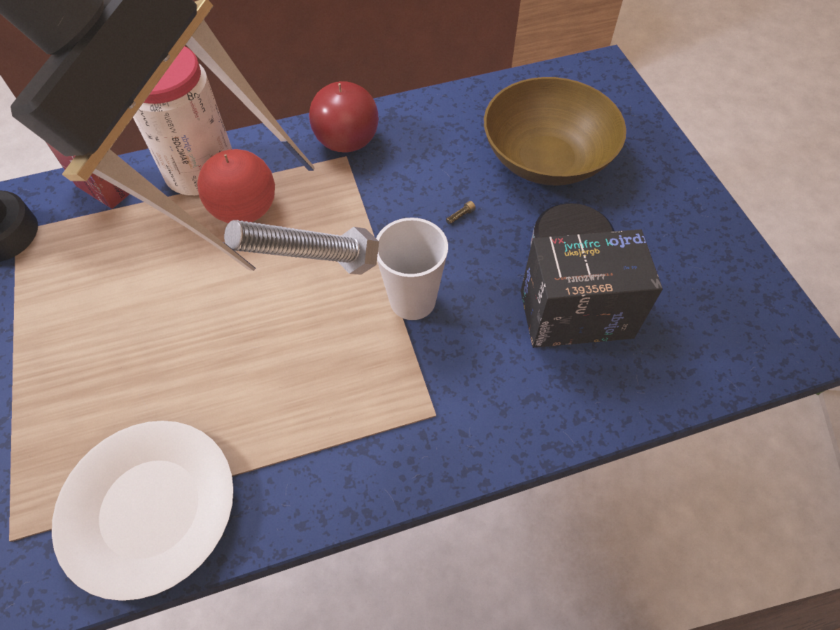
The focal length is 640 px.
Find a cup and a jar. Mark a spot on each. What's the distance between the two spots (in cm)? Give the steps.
Cup: at (411, 256), depth: about 63.8 cm
Jar: at (182, 123), depth: about 64.5 cm
Offset across the image: about 26.8 cm
Depth offset = 64.5 - 63.8 = 0.7 cm
Total distance = sqrt(offset across the image^2 + depth offset^2) = sqrt(26.8^2 + 0.7^2) = 26.8 cm
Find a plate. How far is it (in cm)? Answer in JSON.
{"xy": [142, 510], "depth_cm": 54.8}
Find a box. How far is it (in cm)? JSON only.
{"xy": [589, 288], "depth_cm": 56.3}
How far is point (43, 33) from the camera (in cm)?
30.5
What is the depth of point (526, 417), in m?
0.598
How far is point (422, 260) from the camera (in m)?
0.640
